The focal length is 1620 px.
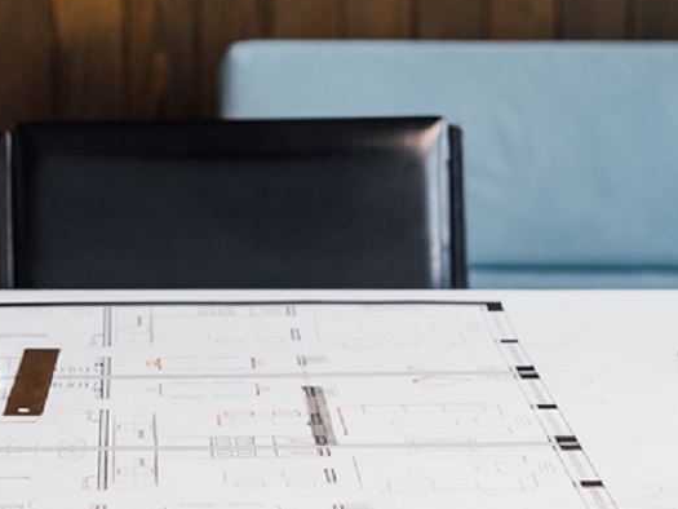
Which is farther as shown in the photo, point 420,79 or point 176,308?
point 420,79

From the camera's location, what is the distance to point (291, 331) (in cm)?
144

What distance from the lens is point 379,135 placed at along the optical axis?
1.75 metres

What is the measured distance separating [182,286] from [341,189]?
0.20 m

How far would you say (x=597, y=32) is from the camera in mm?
3152

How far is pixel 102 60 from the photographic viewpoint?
3.07 m

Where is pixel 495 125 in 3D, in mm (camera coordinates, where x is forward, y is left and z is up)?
(2802, -264, 219)

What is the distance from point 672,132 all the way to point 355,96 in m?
0.54

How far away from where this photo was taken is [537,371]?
1350 mm

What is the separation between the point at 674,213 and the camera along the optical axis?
2824 millimetres

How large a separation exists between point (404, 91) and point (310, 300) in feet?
4.26

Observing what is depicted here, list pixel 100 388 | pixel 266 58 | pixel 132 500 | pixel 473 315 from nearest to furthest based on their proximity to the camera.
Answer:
pixel 132 500 < pixel 100 388 < pixel 473 315 < pixel 266 58

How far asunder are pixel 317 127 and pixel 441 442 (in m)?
0.64

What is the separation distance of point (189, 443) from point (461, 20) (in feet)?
6.84

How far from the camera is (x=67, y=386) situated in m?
1.27

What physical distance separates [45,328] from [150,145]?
0.36m

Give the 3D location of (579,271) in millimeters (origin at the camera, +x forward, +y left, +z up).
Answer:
(2855, -407, -28)

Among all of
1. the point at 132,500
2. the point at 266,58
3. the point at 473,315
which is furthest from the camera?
the point at 266,58

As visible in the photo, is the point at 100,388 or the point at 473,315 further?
the point at 473,315

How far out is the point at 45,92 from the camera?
307 cm

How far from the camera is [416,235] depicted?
175 centimetres

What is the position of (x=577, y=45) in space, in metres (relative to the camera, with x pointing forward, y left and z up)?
(2.86, -0.41, 0.36)
